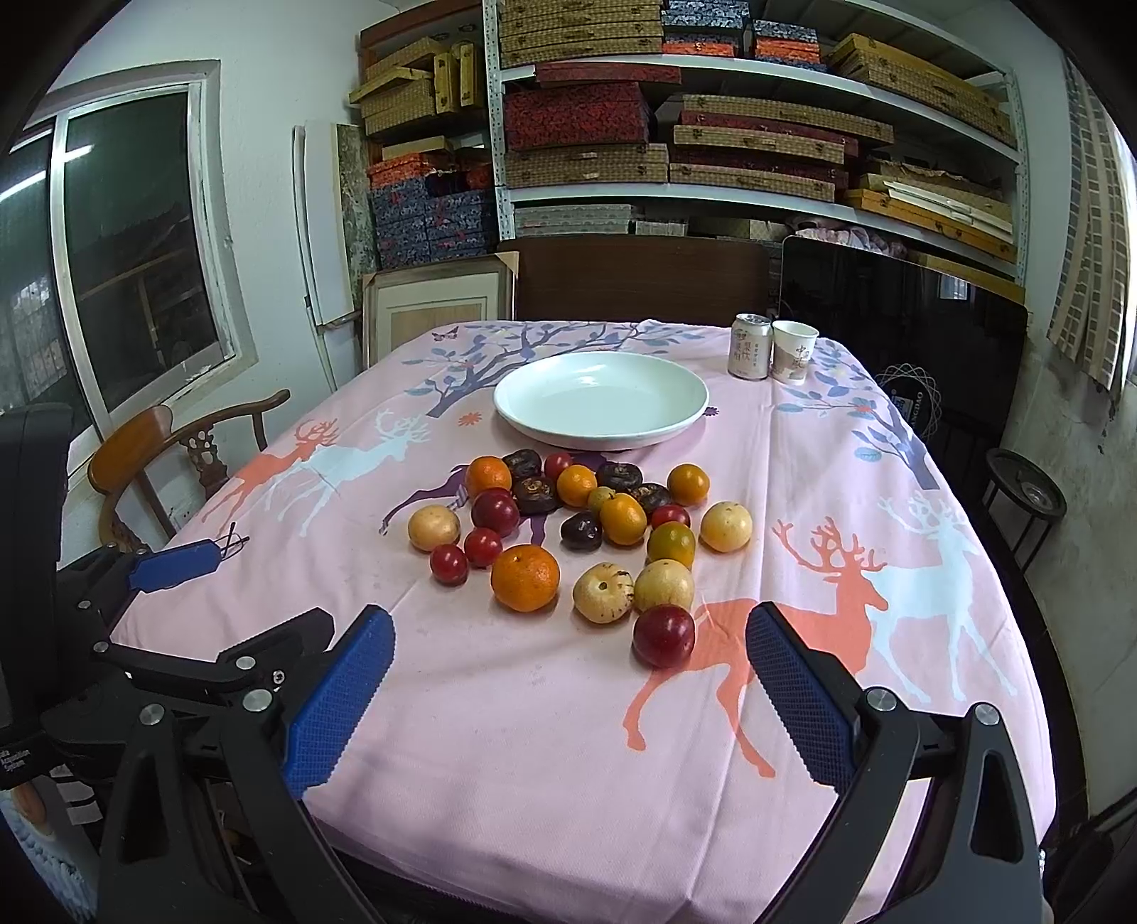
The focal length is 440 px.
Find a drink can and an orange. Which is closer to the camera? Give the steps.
Drink can: at (752, 335), depth ≈ 56.9 cm
Orange: at (526, 576), depth ≈ 29.5 cm
Depths: 29.5 < 56.9
Closer to the camera: orange
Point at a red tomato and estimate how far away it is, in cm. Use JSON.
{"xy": [483, 546], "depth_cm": 33.6}
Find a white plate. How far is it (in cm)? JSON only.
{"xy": [597, 399], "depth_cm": 55.9}
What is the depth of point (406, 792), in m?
0.195
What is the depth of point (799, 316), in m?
1.108
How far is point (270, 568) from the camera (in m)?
0.343
